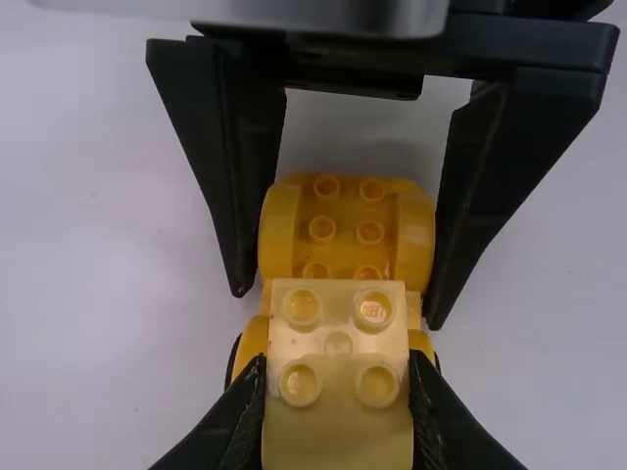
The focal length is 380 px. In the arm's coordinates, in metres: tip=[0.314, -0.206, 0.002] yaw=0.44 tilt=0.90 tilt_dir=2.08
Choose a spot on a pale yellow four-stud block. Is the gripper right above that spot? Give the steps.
Pale yellow four-stud block: at (338, 376)
Going straight down, the gripper lands at: (323, 377)
Error right in the picture: about 0.004 m
Error up in the picture: about -0.001 m
Picture right, in the arm's axes = (cos(yaw), sin(yaw)) = (cos(0.44), sin(0.44)) = (0.905, 0.426)
Picture up, in the arm's axes = (-sin(yaw), cos(yaw)) = (-0.426, 0.905)
Move = error right * picture right + error up * picture up = 0.004 * (0.905, 0.426) + (-0.001) * (-0.426, 0.905) = (0.004, 0.001) m
Goal = tip + move = (0.314, -0.206) + (0.004, 0.001) = (0.318, -0.205) m
Length of the move = sqrt(0.004^2 + 0.001^2) = 0.004 m
Lined up (within 0.02 m)? 0.004 < 0.02, so yes
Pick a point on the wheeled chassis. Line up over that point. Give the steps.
Wheeled chassis: at (342, 229)
Going straight down, the gripper lands at: (323, 377)
Error right in the picture: about 0.006 m
Error up in the picture: about 0.045 m
Picture right, in the arm's axes = (cos(yaw), sin(yaw)) = (cos(0.44), sin(0.44)) = (0.905, 0.426)
Picture up, in the arm's axes = (-sin(yaw), cos(yaw)) = (-0.426, 0.905)
Move = error right * picture right + error up * picture up = 0.006 * (0.905, 0.426) + 0.045 * (-0.426, 0.905) = (-0.014, 0.043) m
Goal = tip + move = (0.314, -0.206) + (-0.014, 0.043) = (0.300, -0.163) m
Length of the move = sqrt((-0.014)^2 + 0.043^2) = 0.045 m
Lined up already (within 0.02 m)? 0.045 >= 0.02, so no
